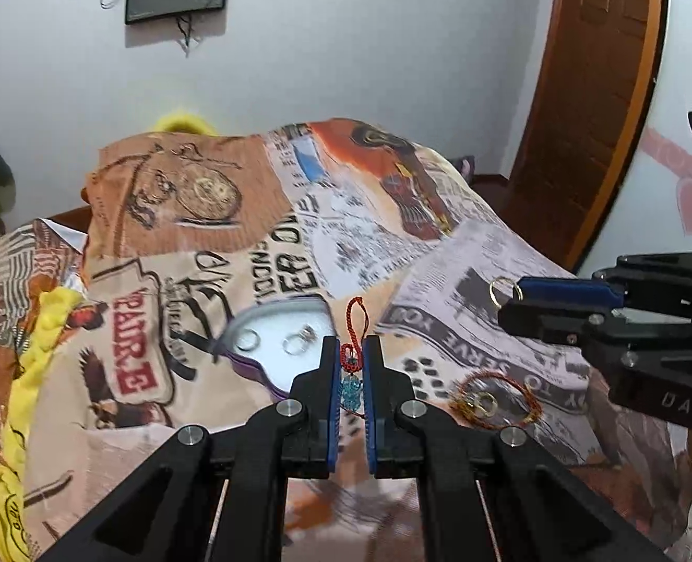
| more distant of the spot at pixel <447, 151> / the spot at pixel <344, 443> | the spot at pixel <447, 151> |
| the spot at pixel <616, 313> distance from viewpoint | 10.0 centimetres |
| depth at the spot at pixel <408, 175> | 62.2 centimetres |
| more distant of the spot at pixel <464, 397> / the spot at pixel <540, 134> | the spot at pixel <540, 134> |
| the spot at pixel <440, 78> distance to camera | 140.6 centimetres |
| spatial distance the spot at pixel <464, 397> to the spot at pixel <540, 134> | 210.6 centimetres |
